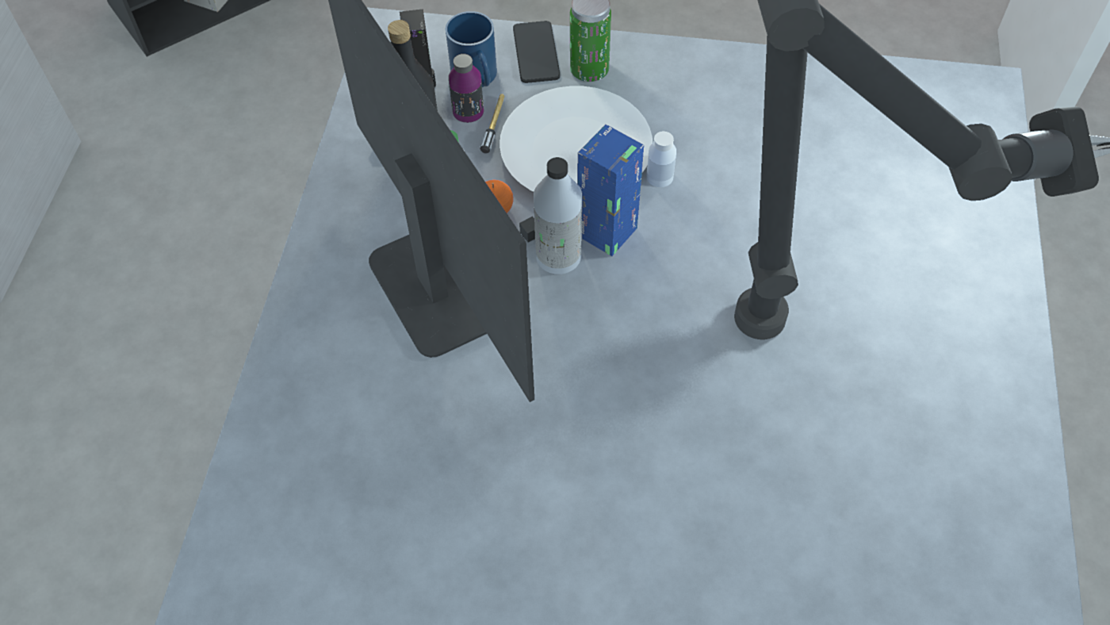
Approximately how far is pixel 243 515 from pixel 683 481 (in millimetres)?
596

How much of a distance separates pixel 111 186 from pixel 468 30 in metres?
1.367

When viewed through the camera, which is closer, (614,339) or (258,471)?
(258,471)

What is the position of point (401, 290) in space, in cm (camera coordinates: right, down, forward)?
(-23.2, -3.3, 169.2)

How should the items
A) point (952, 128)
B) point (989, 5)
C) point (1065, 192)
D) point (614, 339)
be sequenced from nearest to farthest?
point (952, 128), point (1065, 192), point (614, 339), point (989, 5)

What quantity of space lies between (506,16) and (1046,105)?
1449mm

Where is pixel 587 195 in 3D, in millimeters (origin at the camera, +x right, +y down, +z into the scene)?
(47, -173, 1656)

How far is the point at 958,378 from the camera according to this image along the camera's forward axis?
1610 mm

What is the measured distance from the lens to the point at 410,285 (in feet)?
5.568

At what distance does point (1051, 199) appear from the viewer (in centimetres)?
280.2

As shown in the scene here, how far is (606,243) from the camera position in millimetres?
1715

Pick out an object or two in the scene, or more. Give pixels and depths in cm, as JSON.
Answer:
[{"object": "monitor", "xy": [435, 212], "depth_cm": 151.6}]

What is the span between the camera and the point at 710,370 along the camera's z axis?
1622 mm

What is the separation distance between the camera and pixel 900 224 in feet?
5.784

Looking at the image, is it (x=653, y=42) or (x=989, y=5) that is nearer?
(x=653, y=42)

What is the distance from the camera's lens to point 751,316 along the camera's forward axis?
163.0 cm

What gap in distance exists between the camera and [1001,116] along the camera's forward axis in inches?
74.19

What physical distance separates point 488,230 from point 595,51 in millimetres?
685
